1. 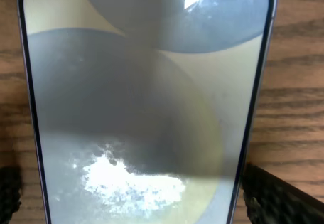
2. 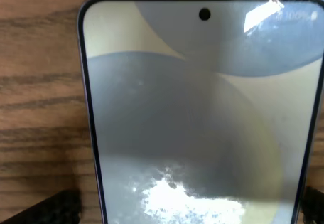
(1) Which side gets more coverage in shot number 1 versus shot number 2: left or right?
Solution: right
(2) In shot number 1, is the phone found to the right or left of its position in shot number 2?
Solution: left
